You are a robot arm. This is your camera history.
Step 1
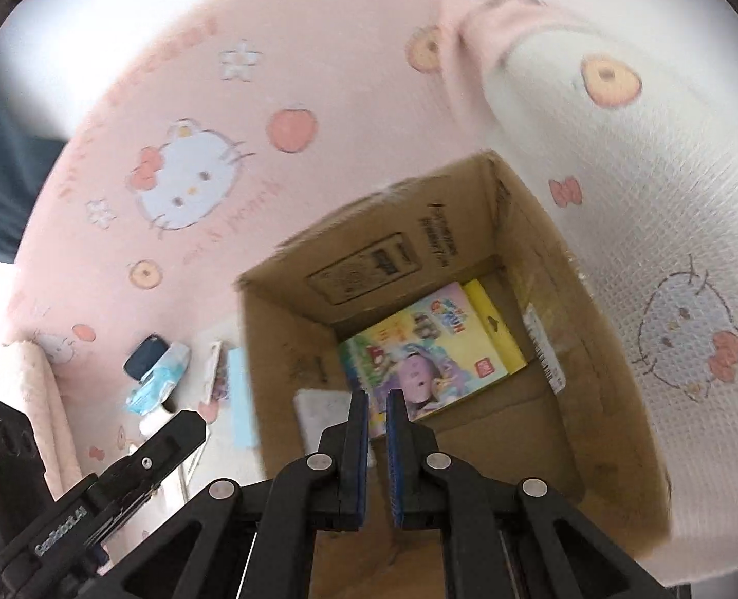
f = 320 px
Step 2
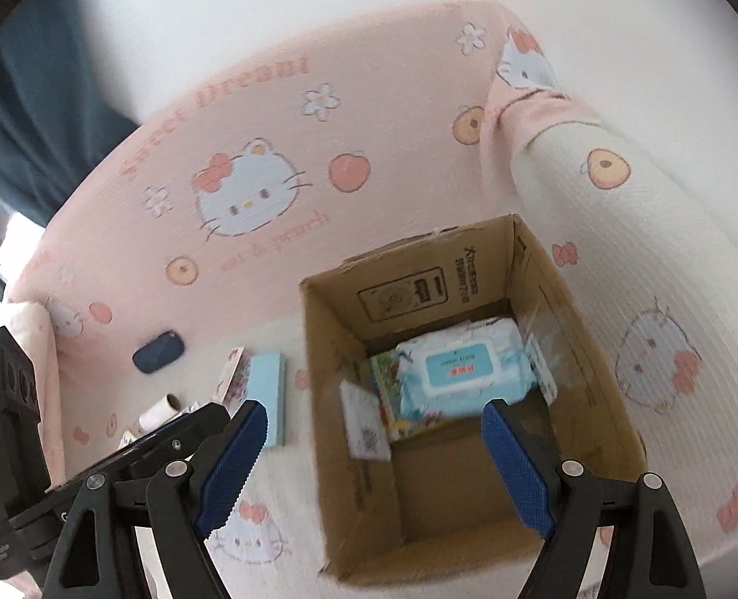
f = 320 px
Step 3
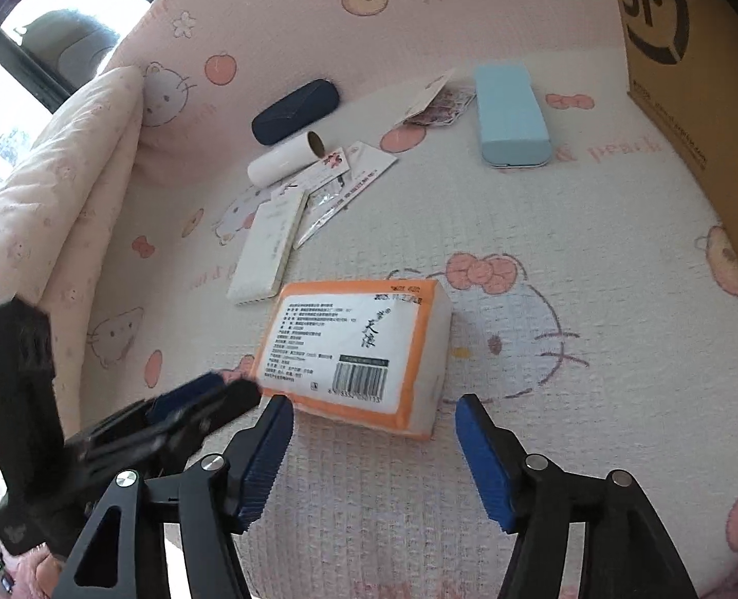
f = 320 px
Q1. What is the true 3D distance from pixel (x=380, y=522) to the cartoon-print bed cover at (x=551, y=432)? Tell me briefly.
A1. Close to 11.0 cm.

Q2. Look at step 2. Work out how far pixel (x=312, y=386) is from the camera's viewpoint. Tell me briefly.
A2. Estimated at 26.5 cm.

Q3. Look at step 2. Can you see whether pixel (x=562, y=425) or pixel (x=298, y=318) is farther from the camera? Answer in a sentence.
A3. That's pixel (x=298, y=318).

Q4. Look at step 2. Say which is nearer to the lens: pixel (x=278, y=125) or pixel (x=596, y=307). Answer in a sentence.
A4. The closer one is pixel (x=596, y=307).

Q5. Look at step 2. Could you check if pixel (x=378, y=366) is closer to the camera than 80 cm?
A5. Yes.

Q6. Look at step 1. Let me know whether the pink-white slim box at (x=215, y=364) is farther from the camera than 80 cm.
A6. No.

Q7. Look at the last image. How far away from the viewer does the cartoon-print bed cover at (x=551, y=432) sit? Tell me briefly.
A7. Depth: 13.6 cm.

